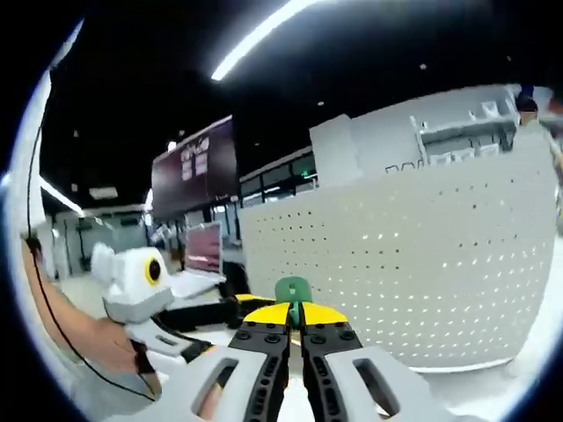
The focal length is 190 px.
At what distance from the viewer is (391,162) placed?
234.6cm

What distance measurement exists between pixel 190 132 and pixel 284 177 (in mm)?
2314

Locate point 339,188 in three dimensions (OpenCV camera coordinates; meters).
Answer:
(0.080, -0.047, 0.301)

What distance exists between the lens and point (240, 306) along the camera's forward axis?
0.618 feet

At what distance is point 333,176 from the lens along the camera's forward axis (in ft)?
9.161

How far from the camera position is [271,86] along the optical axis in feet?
6.456

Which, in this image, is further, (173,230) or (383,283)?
(173,230)

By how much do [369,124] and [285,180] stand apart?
226.0cm

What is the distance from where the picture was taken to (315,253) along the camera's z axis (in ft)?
1.146

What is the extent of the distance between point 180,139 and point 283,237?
3128mm

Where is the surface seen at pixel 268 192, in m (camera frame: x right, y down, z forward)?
(-0.573, -0.587, 4.597)

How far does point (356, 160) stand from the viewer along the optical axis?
2.574 m

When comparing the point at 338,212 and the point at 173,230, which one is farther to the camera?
the point at 173,230

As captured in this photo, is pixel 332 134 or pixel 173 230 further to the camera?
pixel 173 230

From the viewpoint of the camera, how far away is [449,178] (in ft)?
0.599

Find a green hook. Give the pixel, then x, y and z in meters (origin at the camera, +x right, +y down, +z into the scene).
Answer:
(294, 291), at (0.002, 0.050, 0.117)

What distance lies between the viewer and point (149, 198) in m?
3.903

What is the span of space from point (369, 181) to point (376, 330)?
0.263m
